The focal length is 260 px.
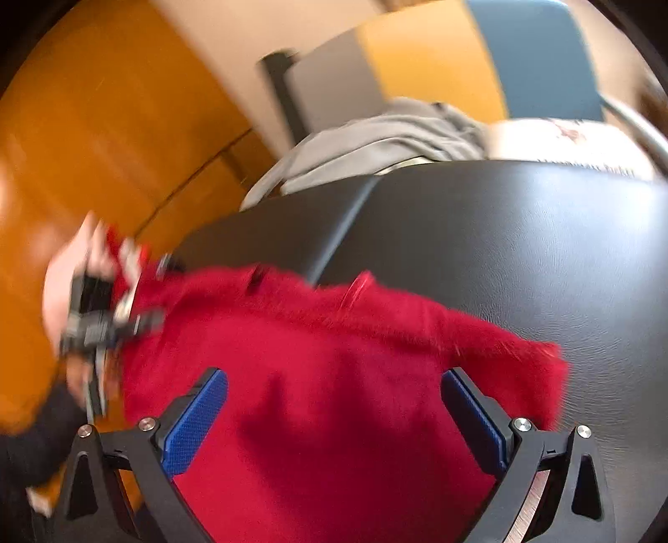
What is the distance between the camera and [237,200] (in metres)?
1.254

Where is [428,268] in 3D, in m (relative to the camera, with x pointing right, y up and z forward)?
(0.091, 0.022, 0.233)

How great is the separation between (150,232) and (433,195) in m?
1.135

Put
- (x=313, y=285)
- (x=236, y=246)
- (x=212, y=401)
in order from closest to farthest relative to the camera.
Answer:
(x=212, y=401) < (x=313, y=285) < (x=236, y=246)

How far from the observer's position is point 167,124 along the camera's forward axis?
0.863 meters

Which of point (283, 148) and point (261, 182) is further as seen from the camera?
point (283, 148)

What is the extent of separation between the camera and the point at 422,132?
55.5 centimetres

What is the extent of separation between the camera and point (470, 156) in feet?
1.757

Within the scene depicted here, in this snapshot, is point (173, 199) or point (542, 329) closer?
point (542, 329)

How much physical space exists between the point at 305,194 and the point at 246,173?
39.84 inches

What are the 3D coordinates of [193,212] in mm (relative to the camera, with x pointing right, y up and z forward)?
(-674, 385, 1069)

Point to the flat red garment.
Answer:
(334, 376)

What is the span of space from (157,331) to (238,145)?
1339 mm

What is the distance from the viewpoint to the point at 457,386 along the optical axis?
95 millimetres

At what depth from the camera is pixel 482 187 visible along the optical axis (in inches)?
10.24

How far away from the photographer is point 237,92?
1.092 meters

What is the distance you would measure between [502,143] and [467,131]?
15.6 cm

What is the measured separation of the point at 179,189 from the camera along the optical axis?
99.6 centimetres
